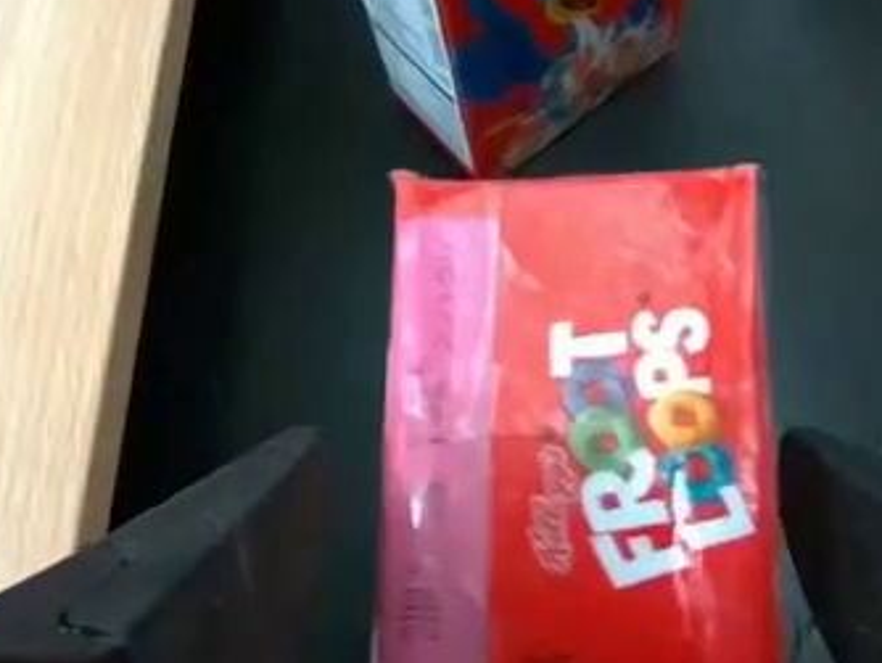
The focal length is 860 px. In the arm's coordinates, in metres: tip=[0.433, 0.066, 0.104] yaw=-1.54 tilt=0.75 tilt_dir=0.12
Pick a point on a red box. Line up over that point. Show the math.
Red box: at (579, 619)
Where the gripper would land: (556, 463)
Error right in the picture: about 0.001 m
Error up in the picture: about -0.020 m
Picture right, in the arm's axes = (cos(yaw), sin(yaw)) = (cos(-1.54), sin(-1.54)) = (0.031, -1.000)
Picture up, in the arm's axes = (-sin(yaw), cos(yaw)) = (1.000, 0.031)
Move = error right * picture right + error up * picture up = 0.001 * (0.031, -1.000) + (-0.020) * (1.000, 0.031) = (-0.020, -0.002) m
New position = tip + move = (0.433, 0.066) + (-0.020, -0.002) = (0.413, 0.064) m
Length of the move = sqrt((-0.020)^2 + (-0.002)^2) = 0.02010 m
Lined up already (within 0.02 m)? 0.02010 >= 0.02, so no
